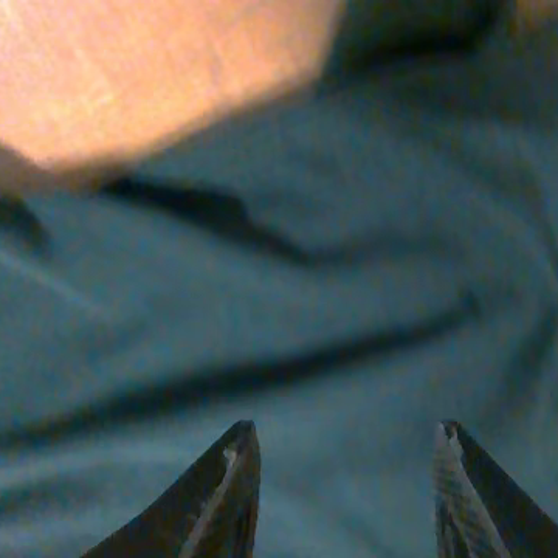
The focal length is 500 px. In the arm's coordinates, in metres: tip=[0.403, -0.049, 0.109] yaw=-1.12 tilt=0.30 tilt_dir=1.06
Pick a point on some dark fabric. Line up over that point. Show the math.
Dark fabric: at (394, 261)
Going straight down, the gripper lands at: (398, 309)
Gap right in the picture: about -0.002 m
Gap up in the picture: about 0.020 m
Picture right, in the arm's axes = (cos(yaw), sin(yaw)) = (cos(-1.12), sin(-1.12)) = (0.436, -0.900)
Picture up, in the arm's axes = (-sin(yaw), cos(yaw)) = (0.900, 0.436)
Move = gap right * picture right + gap up * picture up = -0.002 * (0.436, -0.900) + 0.020 * (0.900, 0.436) = (0.017, 0.011) m
Goal = tip + move = (0.403, -0.049) + (0.017, 0.011) = (0.420, -0.038) m
Length of the move = sqrt(0.017^2 + 0.011^2) = 0.02025 m
Already lined up (within 0.02 m)? 0.02025 >= 0.02, so no
